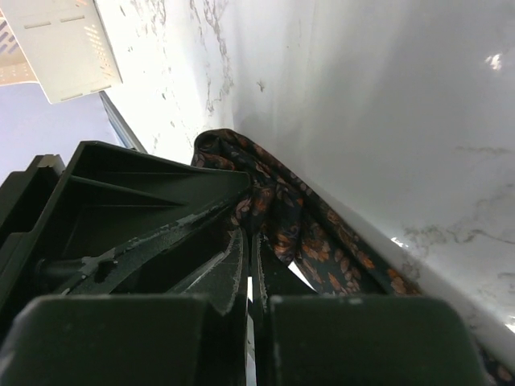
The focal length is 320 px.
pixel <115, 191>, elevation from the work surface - 7.2 cm
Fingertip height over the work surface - 2.6 cm
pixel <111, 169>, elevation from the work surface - 6.8 cm
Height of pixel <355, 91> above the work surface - 0.0 cm
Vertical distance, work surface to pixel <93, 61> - 2.4 cm
